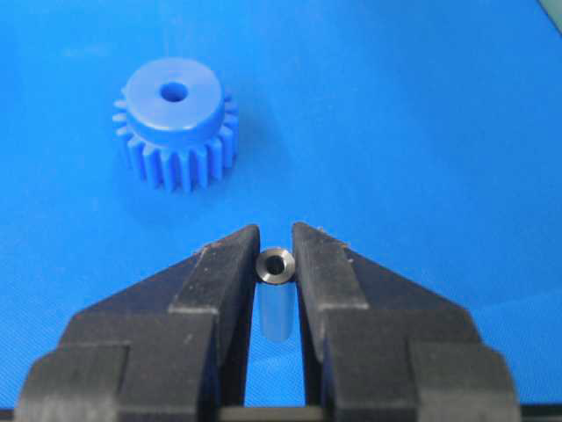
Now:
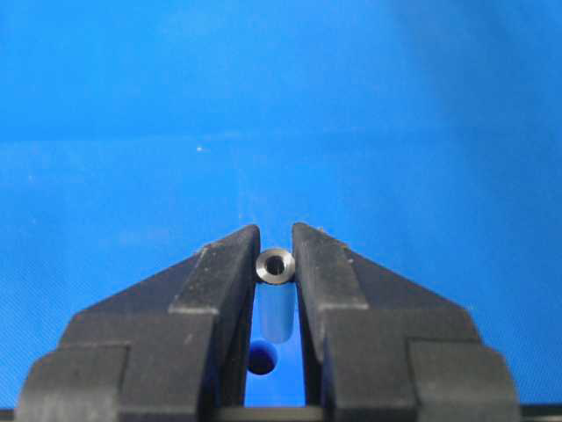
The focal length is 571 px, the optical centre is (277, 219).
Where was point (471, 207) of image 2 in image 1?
[350, 28]
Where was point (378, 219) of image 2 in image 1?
[274, 39]
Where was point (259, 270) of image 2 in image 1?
moved
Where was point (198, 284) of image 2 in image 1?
on the gripper
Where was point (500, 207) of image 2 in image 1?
[374, 28]
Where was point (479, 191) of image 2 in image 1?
[358, 18]
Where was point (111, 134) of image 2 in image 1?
out of view
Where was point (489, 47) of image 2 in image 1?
out of view
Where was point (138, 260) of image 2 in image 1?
[78, 73]
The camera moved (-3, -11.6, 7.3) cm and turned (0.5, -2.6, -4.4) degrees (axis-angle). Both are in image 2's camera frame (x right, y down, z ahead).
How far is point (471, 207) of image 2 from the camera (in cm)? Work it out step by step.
In image 1: (350, 28)
Lens distortion: small
With the camera's turn undone = (350, 28) rotated by (-0.5, 2.6, 4.4) degrees = (391, 39)
Shift in y = 39 - 207 = -168 px
Pixels from centre = 39 - 219 = -180 px
Depth = (focal length * move down - pixels from centre * move ahead) / shift = (571 * (-11.6) - (-180) * 7.3) / (-168) = (-6623.6 - (-1314)) / (-168) = -5309.6 / (-168) = 31.6 cm
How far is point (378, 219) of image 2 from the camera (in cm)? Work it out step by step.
In image 1: (274, 39)
Lens distortion: small
With the camera's turn undone = (274, 39) rotated by (-0.5, 2.6, 4.4) degrees = (313, 46)
Shift in y = 46 - 219 = -173 px
Pixels from centre = 46 - 219 = -173 px
Depth = (focal length * move down - pixels from centre * move ahead) / shift = (571 * (-11.6) - (-173) * 7.3) / (-173) = (-6623.6 - (-1262.9)) / (-173) = -5360.7 / (-173) = 31.0 cm
